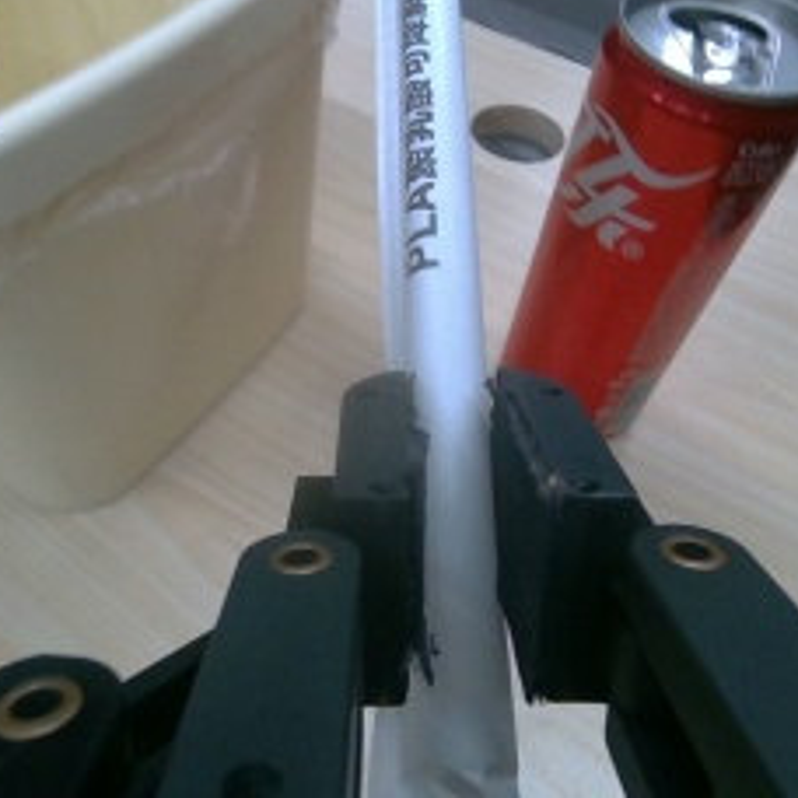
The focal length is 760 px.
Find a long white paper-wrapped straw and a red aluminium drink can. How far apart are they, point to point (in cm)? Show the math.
Long white paper-wrapped straw: at (432, 222), depth ~ 12.1 cm
Red aluminium drink can: at (652, 204), depth ~ 19.3 cm
Gap in the image plane ~ 6.4 cm
Depth gap = 19.3 - 12.1 = 7.2 cm
Total distance = sqrt(gap in the image plane**2 + depth gap**2) = sqrt(6.4**2 + 7.2**2) = 9.6 cm
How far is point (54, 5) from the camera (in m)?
0.292
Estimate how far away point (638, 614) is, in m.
0.069
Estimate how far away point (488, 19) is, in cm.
168.7
